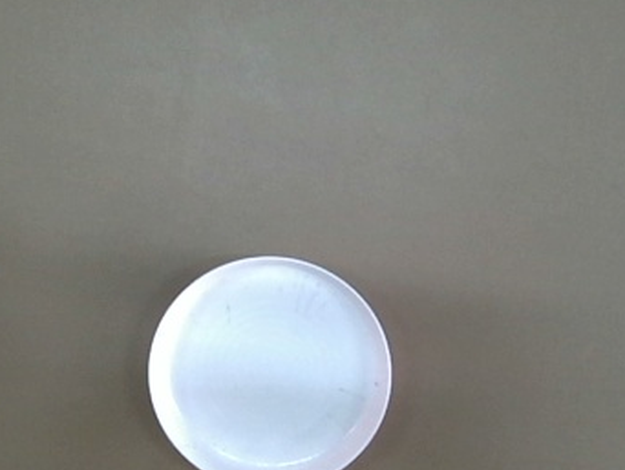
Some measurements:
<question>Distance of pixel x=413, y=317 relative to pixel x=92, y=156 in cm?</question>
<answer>27.5</answer>
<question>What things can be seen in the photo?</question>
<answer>There is a single shallow dish or plate on a plain surface.</answer>
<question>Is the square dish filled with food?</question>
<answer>No, the dish is round and it's empty.</answer>
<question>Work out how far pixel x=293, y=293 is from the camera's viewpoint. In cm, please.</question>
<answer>54.1</answer>
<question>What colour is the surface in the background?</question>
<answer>Brownish grey</answer>
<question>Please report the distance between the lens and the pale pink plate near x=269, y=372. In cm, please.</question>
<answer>54.7</answer>
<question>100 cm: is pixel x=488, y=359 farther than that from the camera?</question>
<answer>nope</answer>
